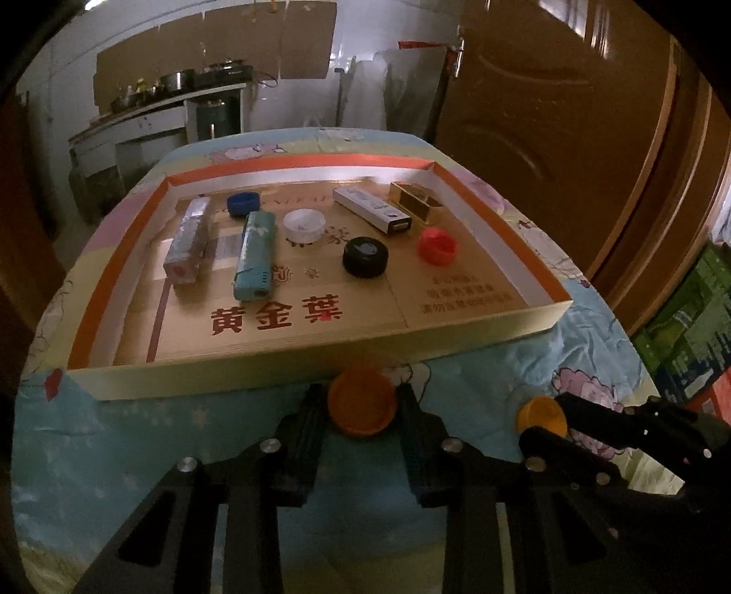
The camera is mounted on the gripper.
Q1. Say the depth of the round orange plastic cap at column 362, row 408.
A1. It's 0.113m away.

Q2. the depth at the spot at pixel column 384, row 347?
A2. About 0.121m.

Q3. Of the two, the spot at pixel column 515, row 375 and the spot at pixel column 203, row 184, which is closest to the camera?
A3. Pretty sure it's the spot at pixel column 515, row 375.

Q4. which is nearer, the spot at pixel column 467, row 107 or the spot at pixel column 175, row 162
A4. The closer one is the spot at pixel column 175, row 162.

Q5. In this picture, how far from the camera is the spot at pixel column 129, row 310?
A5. The spot at pixel column 129, row 310 sits about 0.139m away.

